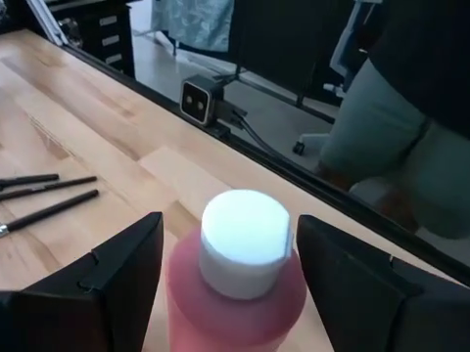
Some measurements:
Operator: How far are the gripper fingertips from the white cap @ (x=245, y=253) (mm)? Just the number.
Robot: 19
